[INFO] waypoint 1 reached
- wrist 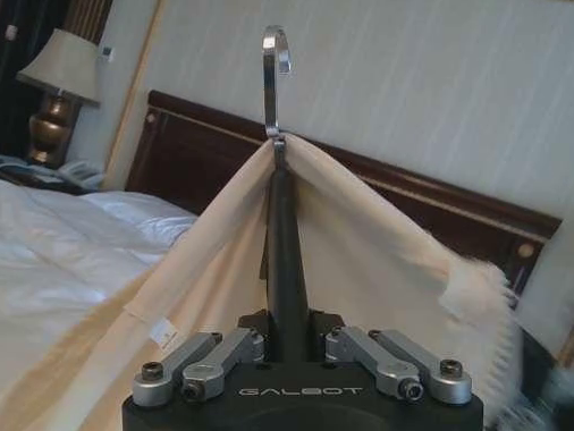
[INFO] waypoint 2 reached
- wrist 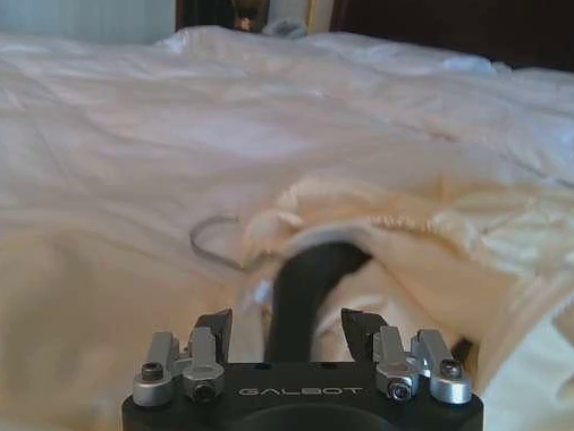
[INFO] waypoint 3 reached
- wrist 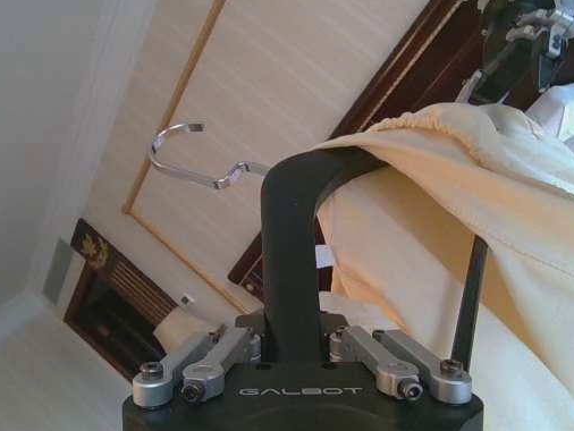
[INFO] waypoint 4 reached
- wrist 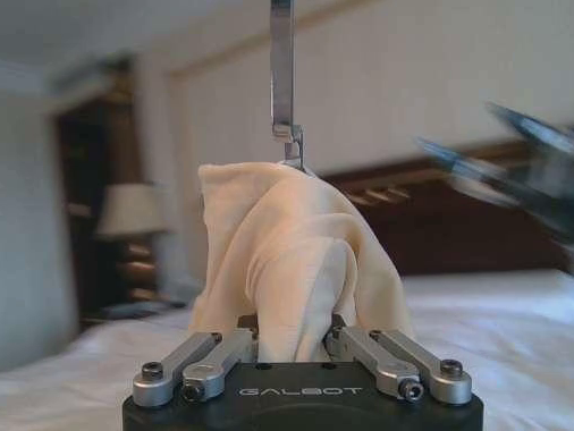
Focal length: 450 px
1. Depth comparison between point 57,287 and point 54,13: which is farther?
Point 57,287.
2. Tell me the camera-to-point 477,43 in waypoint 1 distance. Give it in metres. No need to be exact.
1.8 metres.
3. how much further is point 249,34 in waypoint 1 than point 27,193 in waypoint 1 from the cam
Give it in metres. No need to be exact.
0.7 metres.
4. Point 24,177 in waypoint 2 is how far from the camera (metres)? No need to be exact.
0.4 metres.
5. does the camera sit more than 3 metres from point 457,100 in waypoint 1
No.
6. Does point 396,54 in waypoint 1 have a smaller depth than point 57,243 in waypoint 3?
Yes.
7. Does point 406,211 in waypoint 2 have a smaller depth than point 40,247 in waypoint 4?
Yes.
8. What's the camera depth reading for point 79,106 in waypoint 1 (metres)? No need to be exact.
2.6 metres.
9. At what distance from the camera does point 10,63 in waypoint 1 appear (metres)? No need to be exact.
3.2 metres.
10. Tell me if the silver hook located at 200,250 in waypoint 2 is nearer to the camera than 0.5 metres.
Yes.
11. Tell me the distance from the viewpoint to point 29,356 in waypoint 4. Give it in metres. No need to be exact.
3.3 metres.
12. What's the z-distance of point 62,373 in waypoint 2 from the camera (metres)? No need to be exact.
0.2 metres.
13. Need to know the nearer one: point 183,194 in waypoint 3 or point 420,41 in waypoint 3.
Point 420,41 in waypoint 3.
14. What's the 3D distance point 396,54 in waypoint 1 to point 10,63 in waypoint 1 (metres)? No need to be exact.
2.9 metres.
